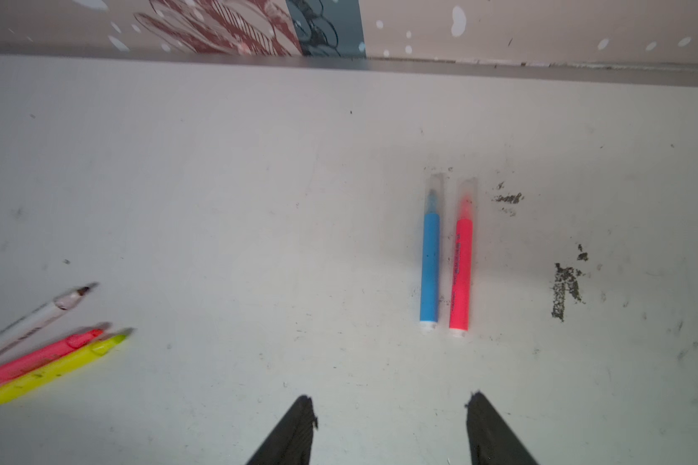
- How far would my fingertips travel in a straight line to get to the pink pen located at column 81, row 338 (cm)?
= 33.2
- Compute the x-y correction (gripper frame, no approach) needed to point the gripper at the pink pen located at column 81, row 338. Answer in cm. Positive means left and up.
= [28.5, -10.1]
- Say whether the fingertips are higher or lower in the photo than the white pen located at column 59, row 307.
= lower
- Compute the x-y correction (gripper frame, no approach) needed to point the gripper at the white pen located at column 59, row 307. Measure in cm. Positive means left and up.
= [31.5, -8.2]
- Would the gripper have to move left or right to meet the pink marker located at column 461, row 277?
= right
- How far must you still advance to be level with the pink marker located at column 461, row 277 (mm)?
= 145
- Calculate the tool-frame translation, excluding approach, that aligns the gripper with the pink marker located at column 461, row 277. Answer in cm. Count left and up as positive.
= [-6.3, -4.5]
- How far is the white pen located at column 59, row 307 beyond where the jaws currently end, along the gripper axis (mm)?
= 158
